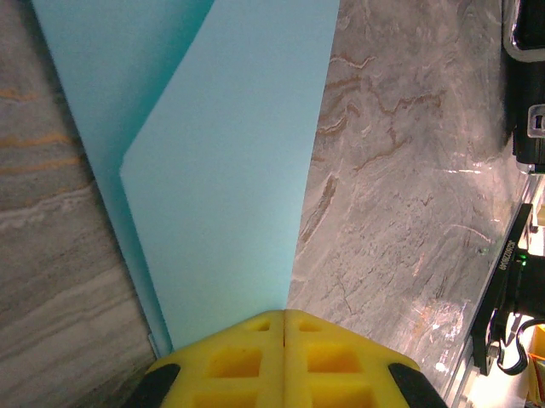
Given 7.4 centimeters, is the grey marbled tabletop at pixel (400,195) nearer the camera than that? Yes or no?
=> No.
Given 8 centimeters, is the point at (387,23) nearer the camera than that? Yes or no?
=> No.
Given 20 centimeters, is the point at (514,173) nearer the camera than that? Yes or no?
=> No.
